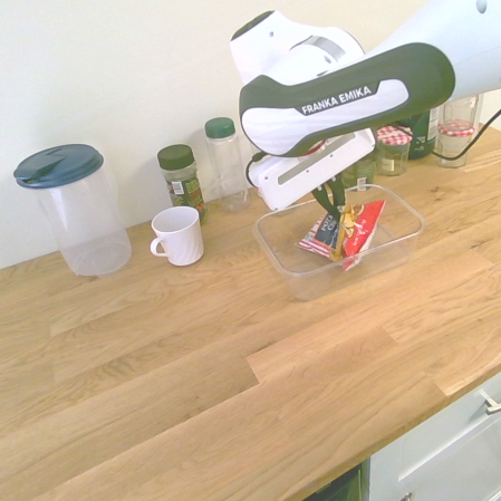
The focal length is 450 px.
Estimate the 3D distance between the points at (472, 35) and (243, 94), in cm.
24.8
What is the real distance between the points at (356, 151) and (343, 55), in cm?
20.7
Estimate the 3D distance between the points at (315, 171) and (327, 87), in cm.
27.3
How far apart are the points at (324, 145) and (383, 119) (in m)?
0.255
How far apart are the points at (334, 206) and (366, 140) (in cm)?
12.2
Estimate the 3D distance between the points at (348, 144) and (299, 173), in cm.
9.0
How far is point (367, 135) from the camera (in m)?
0.693
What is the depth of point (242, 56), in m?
0.558
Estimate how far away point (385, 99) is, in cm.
39.6
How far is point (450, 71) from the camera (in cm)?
36.4
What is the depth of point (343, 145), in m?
0.686
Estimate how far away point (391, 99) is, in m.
0.393
